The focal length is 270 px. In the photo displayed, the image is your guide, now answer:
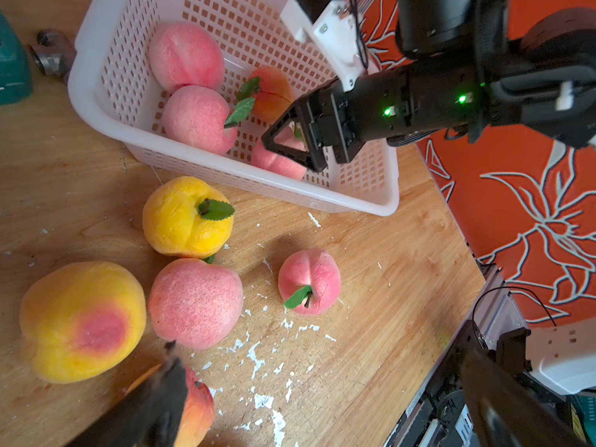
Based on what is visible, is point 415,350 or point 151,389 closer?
point 151,389

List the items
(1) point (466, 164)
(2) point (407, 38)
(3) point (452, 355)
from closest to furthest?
1. (2) point (407, 38)
2. (3) point (452, 355)
3. (1) point (466, 164)

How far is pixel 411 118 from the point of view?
8.71 inches

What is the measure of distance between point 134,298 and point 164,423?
6.19 inches

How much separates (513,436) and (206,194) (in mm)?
265

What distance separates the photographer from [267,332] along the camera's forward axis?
320 mm

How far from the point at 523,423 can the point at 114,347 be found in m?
0.236

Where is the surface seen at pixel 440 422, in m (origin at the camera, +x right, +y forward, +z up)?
(0.219, 0.395, -0.285)

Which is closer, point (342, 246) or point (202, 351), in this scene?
point (202, 351)

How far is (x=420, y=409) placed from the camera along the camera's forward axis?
0.397 m

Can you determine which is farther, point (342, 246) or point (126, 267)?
point (342, 246)

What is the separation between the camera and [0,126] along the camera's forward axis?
261 millimetres

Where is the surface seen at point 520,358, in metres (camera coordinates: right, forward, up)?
(0.333, 0.376, -0.189)

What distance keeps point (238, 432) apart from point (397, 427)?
0.231 meters

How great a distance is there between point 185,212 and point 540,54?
28.9 cm

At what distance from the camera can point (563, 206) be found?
509 mm

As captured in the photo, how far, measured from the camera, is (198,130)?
283mm

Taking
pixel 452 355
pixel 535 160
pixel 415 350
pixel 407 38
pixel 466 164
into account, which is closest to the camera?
pixel 407 38

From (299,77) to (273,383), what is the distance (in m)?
0.399

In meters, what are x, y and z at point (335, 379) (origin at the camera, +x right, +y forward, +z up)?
(0.049, 0.342, -0.188)

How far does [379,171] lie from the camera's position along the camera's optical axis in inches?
14.79

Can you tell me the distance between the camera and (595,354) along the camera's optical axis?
0.297 m

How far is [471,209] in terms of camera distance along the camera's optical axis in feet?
2.119
